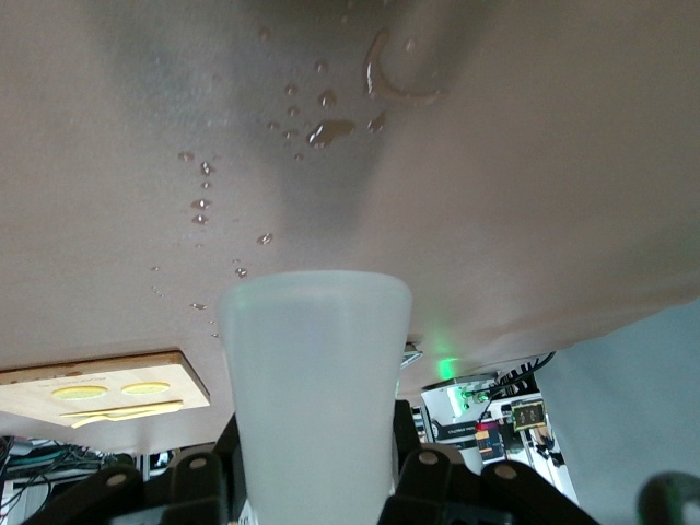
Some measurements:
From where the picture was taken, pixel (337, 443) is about 12.7 cm away.
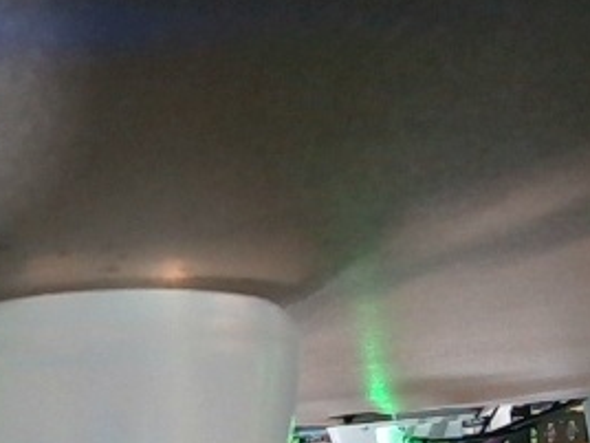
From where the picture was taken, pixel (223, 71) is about 6.3 cm away.
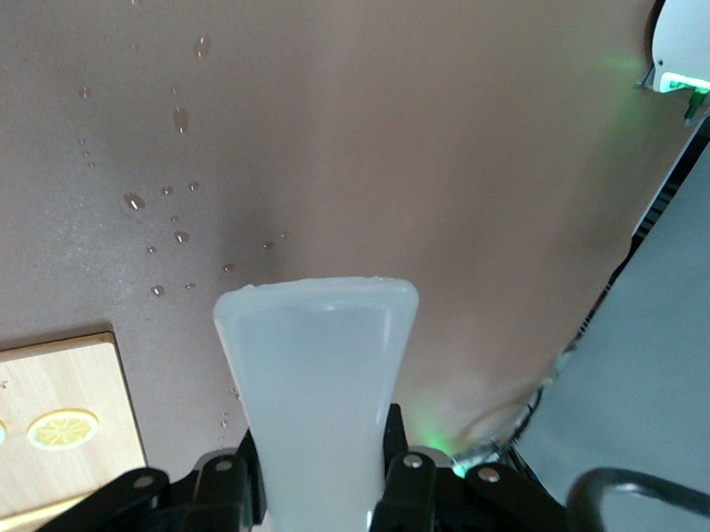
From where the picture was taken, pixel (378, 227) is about 48.5 cm away.
